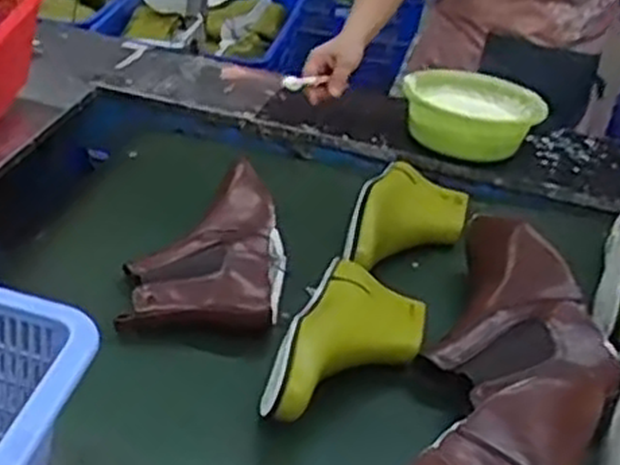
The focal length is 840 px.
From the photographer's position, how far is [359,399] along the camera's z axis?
2.586ft

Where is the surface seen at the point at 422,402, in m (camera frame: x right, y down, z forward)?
(0.104, 0.160, 0.802)

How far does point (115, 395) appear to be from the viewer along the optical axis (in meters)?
0.764

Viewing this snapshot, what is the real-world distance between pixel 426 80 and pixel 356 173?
0.577 ft

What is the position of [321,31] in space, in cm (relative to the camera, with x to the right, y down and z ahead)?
(2.9, -58.3, 249.6)

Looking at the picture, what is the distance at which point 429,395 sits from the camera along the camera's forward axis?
80.5 cm

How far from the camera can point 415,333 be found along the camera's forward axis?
0.849 m

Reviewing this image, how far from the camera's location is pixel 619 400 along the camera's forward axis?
0.791 metres

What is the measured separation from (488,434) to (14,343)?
1.213ft

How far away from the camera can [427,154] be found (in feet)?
3.894

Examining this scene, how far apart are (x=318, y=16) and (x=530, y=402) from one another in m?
1.961

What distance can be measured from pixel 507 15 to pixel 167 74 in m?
0.557

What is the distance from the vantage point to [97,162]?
118.3cm

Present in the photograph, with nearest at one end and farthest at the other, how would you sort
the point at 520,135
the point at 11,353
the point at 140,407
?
1. the point at 11,353
2. the point at 140,407
3. the point at 520,135

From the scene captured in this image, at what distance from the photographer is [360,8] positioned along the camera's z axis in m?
1.233

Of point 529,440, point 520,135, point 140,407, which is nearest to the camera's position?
point 529,440

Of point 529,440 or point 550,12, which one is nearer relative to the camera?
point 529,440

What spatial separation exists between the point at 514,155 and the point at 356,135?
229mm

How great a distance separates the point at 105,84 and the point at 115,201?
8.11 inches

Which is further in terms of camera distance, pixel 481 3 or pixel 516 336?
pixel 481 3

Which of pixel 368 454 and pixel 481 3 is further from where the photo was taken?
pixel 481 3

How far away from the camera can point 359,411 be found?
77.9cm

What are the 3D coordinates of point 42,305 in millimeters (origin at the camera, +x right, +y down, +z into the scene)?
(-175, 47, 534)
